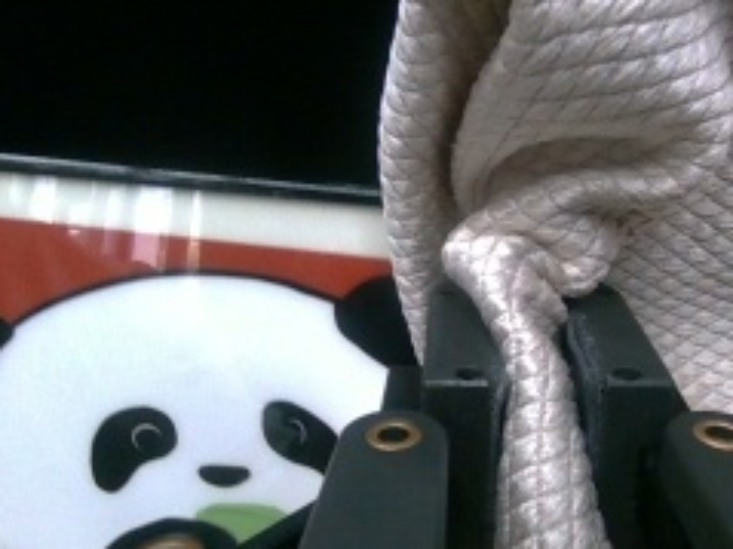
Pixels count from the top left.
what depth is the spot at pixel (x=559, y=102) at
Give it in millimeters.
Looks like 79 millimetres.
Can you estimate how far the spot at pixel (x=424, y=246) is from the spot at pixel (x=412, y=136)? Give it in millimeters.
Best guess: 17 millimetres.
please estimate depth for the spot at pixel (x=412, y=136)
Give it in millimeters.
I'd estimate 88 millimetres.
